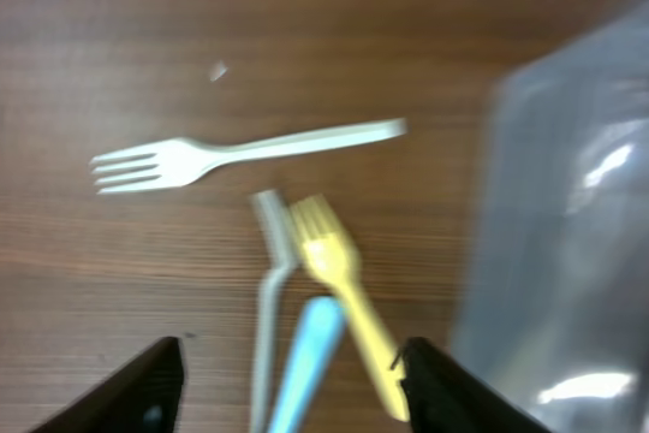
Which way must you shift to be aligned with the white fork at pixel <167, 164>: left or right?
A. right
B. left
B
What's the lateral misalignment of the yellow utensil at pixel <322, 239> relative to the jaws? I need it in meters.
0.015 meters to the right
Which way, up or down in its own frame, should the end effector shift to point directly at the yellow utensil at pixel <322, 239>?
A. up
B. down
B
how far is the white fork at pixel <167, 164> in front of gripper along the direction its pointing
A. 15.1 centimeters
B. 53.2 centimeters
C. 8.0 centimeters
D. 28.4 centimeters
A
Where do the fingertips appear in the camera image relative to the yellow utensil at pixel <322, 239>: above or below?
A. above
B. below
B
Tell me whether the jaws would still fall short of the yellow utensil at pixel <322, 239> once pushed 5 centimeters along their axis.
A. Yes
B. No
A
